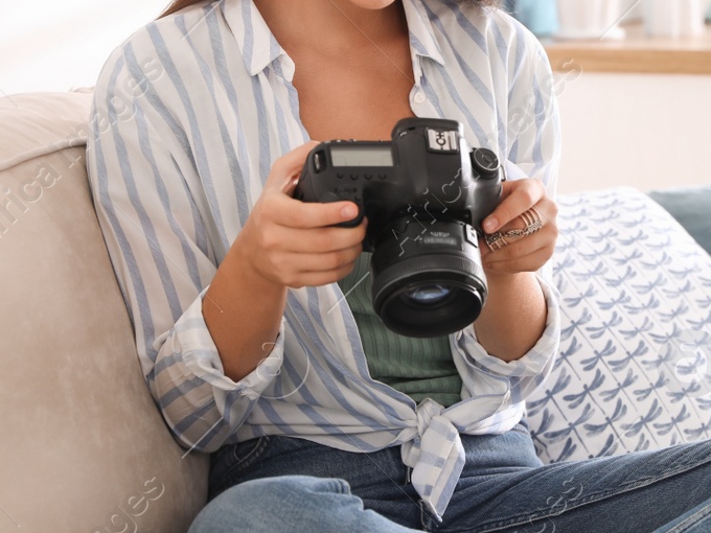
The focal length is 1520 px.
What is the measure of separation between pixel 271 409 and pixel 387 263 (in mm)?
301

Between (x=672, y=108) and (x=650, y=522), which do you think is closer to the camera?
(x=650, y=522)

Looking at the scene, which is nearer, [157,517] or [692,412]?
[157,517]

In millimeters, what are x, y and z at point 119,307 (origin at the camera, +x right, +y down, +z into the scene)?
(-207, 35, 1373)

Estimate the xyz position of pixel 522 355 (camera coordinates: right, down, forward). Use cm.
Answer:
(16, 9, 146)

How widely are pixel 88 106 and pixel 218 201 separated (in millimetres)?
234

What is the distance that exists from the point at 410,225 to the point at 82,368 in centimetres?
32

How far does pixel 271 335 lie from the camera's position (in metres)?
1.32

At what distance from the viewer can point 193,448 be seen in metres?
1.42

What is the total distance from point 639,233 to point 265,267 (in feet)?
2.53

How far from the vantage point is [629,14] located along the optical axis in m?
3.02

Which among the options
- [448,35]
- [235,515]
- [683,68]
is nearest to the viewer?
[235,515]

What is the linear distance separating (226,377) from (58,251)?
0.18m

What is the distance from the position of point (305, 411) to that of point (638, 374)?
0.47 m

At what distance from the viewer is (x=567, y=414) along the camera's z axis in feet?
5.53

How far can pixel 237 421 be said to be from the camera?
140 cm

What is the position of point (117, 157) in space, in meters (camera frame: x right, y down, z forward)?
(-0.21, -0.10, 1.37)

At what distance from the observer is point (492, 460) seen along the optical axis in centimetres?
147

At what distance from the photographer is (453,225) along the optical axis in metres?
1.18

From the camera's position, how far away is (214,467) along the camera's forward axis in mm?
1470

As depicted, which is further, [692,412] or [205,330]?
[692,412]

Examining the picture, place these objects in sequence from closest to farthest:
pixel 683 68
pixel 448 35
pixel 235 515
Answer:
1. pixel 235 515
2. pixel 448 35
3. pixel 683 68

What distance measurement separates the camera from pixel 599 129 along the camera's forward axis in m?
2.57
